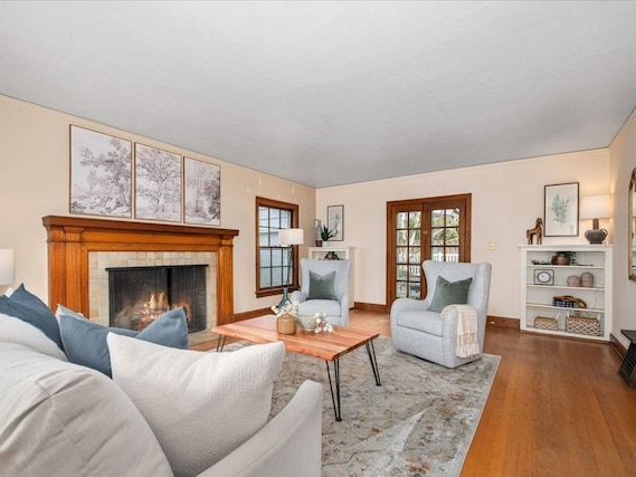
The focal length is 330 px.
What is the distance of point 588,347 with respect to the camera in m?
3.88

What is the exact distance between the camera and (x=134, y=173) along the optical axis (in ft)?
11.9

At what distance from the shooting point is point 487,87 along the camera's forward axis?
2659 mm

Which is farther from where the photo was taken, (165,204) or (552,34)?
(165,204)

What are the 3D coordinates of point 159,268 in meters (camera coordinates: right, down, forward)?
(-1.94, 0.37, 3.90)

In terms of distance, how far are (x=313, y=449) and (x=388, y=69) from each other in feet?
7.78

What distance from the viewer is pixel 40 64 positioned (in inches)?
87.4

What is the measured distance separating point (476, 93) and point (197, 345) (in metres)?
3.80

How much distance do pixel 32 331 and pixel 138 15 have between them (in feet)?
5.79

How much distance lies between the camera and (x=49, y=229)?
2.90 metres

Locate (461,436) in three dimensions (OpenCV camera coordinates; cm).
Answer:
(87, 121, 202)

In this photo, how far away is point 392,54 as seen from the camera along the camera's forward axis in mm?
2187

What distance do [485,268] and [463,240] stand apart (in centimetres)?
195

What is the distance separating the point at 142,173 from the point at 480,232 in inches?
187

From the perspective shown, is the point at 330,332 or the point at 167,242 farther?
the point at 167,242

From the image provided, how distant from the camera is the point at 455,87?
266cm

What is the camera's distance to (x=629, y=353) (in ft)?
9.81

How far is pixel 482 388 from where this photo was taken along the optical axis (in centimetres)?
271

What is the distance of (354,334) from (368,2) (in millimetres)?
2240

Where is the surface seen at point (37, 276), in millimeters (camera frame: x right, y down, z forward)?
(-2551, 346, 2868)

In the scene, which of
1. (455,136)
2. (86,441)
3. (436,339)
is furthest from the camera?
(455,136)

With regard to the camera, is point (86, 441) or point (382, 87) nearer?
point (86, 441)

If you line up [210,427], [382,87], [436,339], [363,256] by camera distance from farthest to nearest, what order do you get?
[363,256] → [436,339] → [382,87] → [210,427]
